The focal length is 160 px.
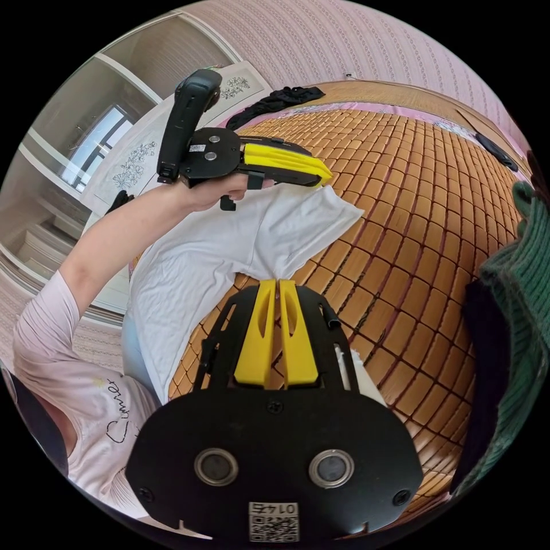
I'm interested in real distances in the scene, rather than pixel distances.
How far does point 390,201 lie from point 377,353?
0.583 feet

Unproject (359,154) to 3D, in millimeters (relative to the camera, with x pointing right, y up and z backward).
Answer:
(147, 220, -207)

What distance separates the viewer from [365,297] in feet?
0.46

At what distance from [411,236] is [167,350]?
0.41m

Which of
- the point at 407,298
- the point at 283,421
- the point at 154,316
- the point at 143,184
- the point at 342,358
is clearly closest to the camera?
the point at 283,421

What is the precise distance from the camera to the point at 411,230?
5.42 inches

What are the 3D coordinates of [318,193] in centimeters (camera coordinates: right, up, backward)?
(5.9, 11.9, -19.8)

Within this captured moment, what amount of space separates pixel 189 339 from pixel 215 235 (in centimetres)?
18.6

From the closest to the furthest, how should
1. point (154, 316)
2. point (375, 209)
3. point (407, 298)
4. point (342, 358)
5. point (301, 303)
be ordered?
point (342, 358) → point (301, 303) → point (407, 298) → point (375, 209) → point (154, 316)

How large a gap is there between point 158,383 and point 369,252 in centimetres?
41.6

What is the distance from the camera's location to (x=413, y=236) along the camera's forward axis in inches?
5.30

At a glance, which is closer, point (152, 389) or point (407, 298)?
point (407, 298)

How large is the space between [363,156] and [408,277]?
0.730ft

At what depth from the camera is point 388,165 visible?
17.5cm

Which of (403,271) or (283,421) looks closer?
(283,421)

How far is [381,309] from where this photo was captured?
13.0cm

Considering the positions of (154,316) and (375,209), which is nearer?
(375,209)

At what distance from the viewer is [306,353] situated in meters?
0.07

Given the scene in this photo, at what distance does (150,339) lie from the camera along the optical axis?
0.28 meters

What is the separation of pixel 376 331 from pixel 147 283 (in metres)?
0.50

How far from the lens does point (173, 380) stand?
0.704ft

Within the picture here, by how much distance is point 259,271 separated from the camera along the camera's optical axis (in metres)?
0.21

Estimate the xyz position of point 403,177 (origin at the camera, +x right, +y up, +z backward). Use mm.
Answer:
(185, 148, -159)
